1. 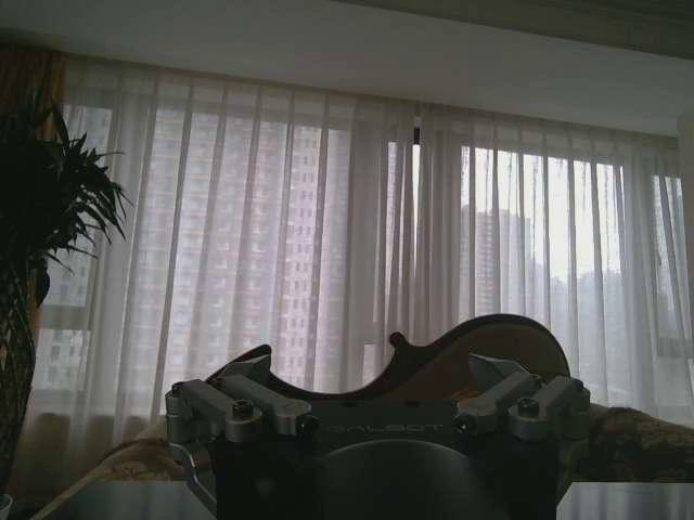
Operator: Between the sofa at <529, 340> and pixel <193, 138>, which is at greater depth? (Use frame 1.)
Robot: pixel <193, 138>
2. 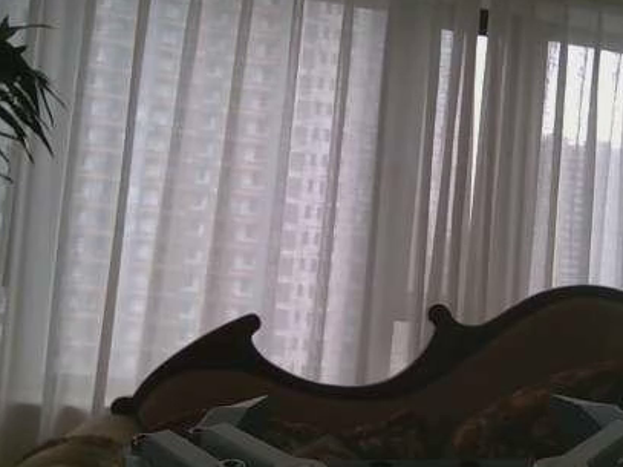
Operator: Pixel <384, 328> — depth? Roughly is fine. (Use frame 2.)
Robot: 2.3 meters
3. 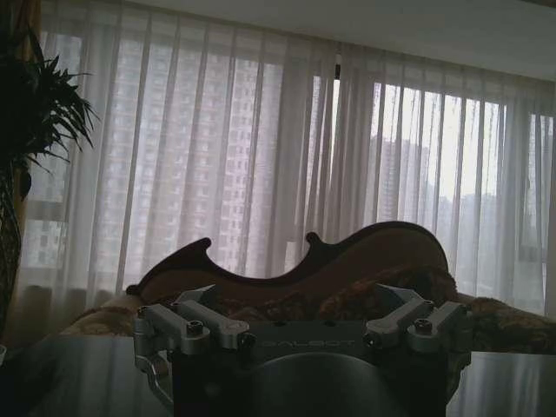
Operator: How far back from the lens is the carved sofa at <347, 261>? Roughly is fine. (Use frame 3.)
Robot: 1.7 meters
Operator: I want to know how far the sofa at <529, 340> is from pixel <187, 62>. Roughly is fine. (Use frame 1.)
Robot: 2.1 meters
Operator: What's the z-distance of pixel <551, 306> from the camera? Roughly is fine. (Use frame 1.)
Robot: 2.5 meters
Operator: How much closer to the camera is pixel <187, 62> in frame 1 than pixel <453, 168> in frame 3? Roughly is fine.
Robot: 0.4 meters
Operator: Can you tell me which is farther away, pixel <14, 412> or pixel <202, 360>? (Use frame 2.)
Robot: pixel <14, 412>
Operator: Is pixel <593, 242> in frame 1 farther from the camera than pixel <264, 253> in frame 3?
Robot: yes
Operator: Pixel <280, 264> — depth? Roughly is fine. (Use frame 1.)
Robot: 2.3 meters
